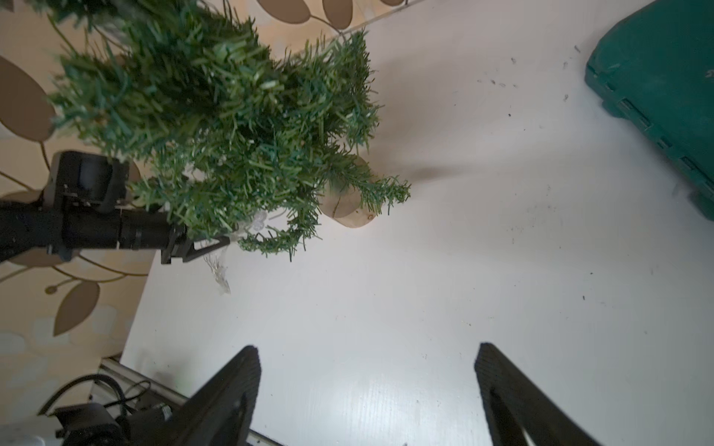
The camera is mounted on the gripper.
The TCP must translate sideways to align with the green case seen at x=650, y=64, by 266 mm right.
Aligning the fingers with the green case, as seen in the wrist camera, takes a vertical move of 105 mm up.
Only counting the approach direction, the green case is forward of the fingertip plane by 207 mm.
